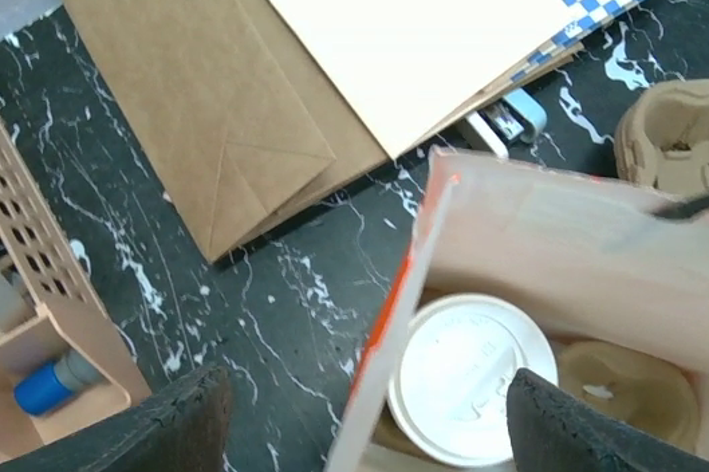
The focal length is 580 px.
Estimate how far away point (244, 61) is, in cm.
37.6
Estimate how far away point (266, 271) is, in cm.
42.3
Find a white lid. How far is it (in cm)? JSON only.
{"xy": [479, 339], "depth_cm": 29.8}
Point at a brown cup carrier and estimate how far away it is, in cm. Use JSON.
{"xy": [706, 134], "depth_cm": 40.8}
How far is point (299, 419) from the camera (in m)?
0.410
